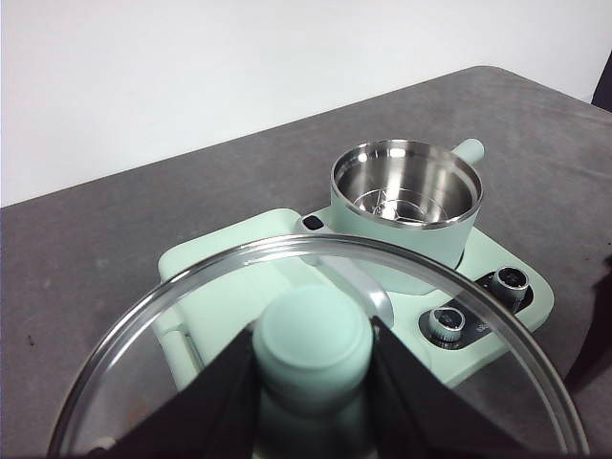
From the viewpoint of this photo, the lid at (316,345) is 10.3 cm away.
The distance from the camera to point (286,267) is 20.6 cm.
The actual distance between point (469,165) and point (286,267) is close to 34.1 cm.
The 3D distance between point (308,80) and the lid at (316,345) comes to 77.5 cm.
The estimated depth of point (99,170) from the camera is 69.9 cm.
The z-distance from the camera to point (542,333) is 48.0 cm.
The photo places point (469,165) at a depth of 47.9 cm.
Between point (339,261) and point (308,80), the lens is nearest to point (339,261).
